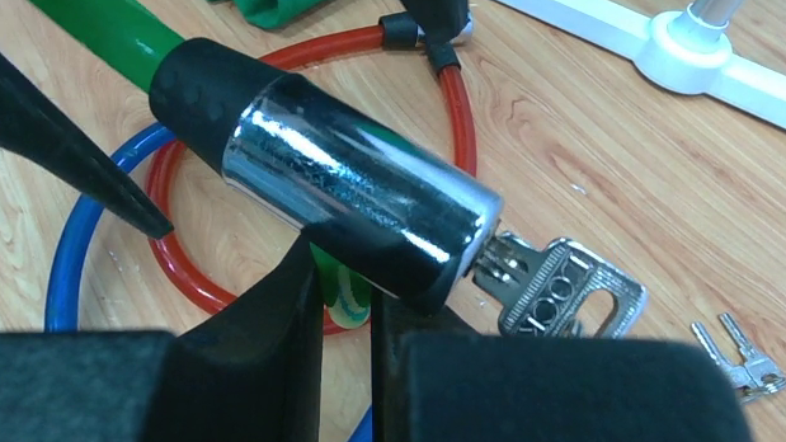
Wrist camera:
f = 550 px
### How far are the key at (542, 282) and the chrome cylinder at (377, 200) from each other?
1 inch

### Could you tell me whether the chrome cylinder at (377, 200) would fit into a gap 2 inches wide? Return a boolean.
true

